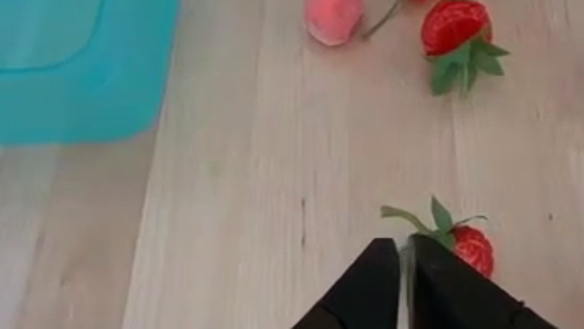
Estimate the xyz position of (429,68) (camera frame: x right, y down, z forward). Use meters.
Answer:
(0.065, -0.045, 0.251)

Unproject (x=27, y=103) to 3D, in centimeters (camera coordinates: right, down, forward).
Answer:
(-11.0, -2.6, 24.3)

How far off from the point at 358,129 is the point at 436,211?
0.209 feet

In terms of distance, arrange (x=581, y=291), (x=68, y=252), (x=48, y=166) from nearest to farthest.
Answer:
(x=581, y=291) → (x=68, y=252) → (x=48, y=166)

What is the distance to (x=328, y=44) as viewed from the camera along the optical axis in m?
0.27

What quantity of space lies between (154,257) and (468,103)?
0.499ft

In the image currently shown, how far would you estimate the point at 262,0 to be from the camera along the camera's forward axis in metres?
0.29

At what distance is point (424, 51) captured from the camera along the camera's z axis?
0.26 m

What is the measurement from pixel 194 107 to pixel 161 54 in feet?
0.11

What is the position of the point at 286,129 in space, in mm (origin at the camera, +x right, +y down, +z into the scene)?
(-2, -16, 253)

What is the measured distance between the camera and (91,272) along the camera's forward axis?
24.0 centimetres

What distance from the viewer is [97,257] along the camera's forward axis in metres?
0.24

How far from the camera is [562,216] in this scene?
0.21 metres

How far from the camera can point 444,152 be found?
231 millimetres

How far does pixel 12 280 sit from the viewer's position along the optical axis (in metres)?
0.25

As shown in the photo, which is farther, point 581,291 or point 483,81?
point 483,81

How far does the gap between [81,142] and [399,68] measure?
0.16 metres

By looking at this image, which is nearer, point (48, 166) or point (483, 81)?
point (483, 81)

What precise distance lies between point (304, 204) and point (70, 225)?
4.20 inches

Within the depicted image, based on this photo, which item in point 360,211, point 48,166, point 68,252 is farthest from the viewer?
point 48,166

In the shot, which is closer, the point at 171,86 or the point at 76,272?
the point at 76,272

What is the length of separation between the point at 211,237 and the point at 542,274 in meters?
0.13

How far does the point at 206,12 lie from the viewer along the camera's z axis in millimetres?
299
